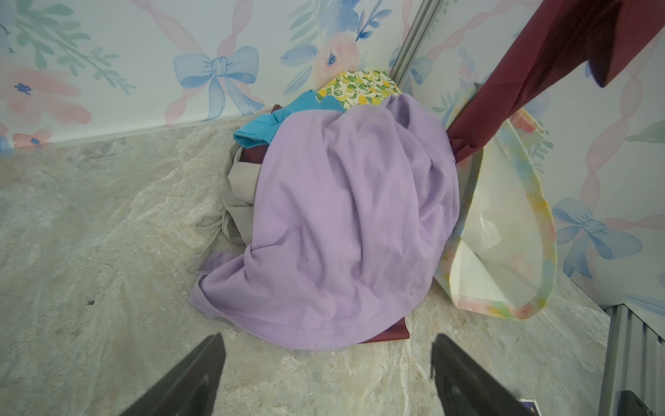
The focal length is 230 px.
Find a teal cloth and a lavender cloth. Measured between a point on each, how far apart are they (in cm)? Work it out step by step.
Teal cloth: pixel (257, 132), depth ≈ 27.5 cm
Lavender cloth: pixel (356, 204), depth ≈ 24.9 cm
Difference in the image plane ≈ 14.0 cm
Depth difference = 27.5 − 24.9 = 2.6 cm
Straight-line distance = √(difference in the image plane² + depth difference²) = √(14.0² + 2.6²) = 14.2 cm
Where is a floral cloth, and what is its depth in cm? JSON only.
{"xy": [361, 87], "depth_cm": 55.5}
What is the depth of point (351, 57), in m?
0.561
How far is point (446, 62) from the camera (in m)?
0.599
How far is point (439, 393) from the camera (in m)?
0.089
